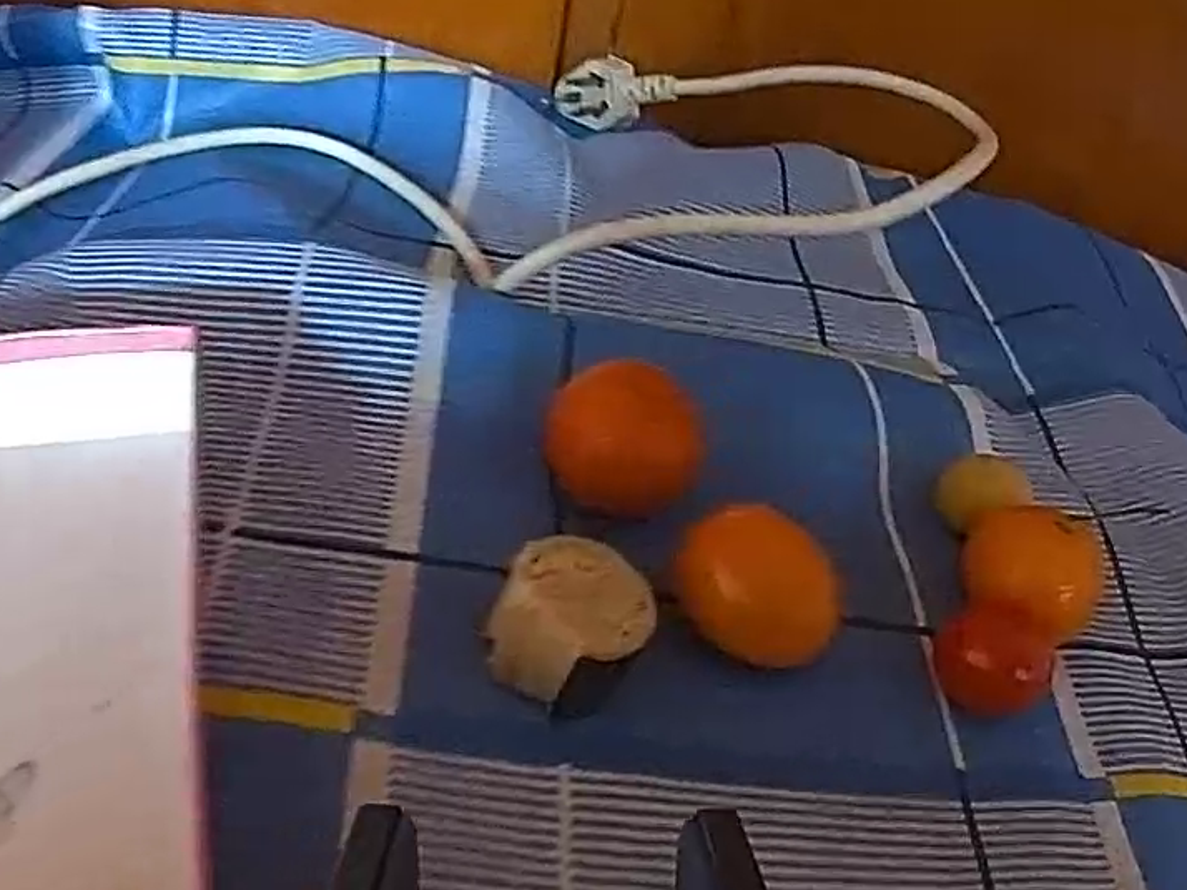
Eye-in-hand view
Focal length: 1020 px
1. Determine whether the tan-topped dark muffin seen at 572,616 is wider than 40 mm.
no
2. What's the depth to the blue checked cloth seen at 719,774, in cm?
~21.1 cm
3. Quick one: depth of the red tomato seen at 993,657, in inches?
~8.9 in
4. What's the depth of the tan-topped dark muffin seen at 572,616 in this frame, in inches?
~8.0 in
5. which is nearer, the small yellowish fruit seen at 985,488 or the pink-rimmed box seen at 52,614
the pink-rimmed box
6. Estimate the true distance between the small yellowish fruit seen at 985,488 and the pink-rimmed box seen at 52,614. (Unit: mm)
~242 mm
